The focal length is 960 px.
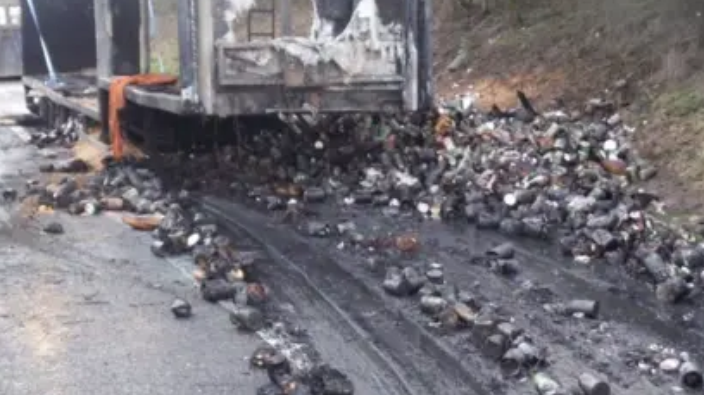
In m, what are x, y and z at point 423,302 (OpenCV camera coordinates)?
(0.40, 0.58, 5.30)

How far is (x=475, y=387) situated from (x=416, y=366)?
36cm

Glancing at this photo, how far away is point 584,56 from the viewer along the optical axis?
1208cm

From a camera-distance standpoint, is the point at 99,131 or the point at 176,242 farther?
the point at 99,131

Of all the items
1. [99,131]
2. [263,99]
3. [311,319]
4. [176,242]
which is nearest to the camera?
[311,319]

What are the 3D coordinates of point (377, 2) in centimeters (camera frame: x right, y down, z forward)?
(23, -176, 870)

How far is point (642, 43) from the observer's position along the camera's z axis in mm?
11277

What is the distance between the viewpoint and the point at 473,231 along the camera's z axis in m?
7.33

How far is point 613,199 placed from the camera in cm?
770

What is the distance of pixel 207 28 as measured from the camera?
26.8 feet

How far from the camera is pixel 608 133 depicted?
9679 millimetres

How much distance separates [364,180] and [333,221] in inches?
53.5

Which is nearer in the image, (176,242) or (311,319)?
(311,319)

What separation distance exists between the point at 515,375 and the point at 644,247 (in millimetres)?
2410

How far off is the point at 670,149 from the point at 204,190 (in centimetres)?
439

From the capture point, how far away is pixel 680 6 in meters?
10.8

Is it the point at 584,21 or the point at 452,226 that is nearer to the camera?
the point at 452,226

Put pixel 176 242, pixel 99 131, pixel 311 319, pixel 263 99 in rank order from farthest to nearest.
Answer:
1. pixel 99 131
2. pixel 263 99
3. pixel 176 242
4. pixel 311 319

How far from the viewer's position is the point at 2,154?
41.0 ft

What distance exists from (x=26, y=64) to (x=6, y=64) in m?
9.35

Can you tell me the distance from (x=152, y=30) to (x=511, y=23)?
533cm

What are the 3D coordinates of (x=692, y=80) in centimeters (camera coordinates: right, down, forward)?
(356, -123, 1005)

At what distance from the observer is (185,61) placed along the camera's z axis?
27.2 feet
